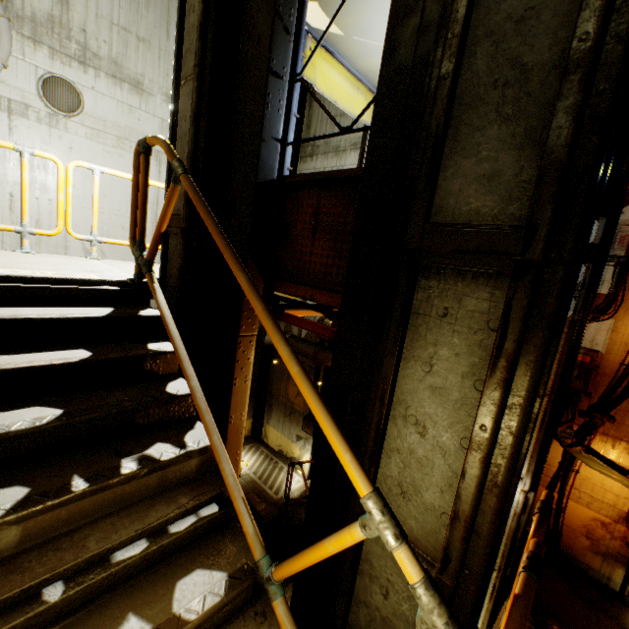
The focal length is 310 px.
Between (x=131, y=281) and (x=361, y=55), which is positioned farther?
(x=361, y=55)

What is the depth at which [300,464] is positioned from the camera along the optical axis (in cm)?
912

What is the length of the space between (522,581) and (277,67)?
419 cm

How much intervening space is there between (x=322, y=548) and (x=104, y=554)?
1.21 meters

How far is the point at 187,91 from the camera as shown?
10.6 feet

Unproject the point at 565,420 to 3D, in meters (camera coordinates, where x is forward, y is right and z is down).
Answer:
(6.27, 5.01, 2.11)

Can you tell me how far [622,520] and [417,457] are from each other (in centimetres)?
746

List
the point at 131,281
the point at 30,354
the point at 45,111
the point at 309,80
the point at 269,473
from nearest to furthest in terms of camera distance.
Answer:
the point at 30,354
the point at 131,281
the point at 309,80
the point at 45,111
the point at 269,473

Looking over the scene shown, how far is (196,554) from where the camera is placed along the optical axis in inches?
77.9

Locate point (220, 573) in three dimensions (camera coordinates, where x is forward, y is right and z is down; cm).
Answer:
(189, -56, 156)

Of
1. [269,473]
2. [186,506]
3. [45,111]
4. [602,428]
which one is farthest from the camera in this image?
[269,473]

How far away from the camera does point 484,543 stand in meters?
1.43

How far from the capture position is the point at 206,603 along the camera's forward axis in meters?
1.72

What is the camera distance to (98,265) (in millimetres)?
4012

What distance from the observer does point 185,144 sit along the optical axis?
3.28 meters

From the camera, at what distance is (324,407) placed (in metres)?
1.50

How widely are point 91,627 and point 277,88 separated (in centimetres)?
398

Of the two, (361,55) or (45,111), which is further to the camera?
(45,111)

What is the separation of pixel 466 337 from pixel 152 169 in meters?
9.68

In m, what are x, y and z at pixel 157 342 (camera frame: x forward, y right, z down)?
(2.91, -1.45, 0.26)

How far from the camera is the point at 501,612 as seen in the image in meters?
3.35

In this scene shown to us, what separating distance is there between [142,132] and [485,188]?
31.5ft

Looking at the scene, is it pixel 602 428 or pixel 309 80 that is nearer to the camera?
pixel 309 80
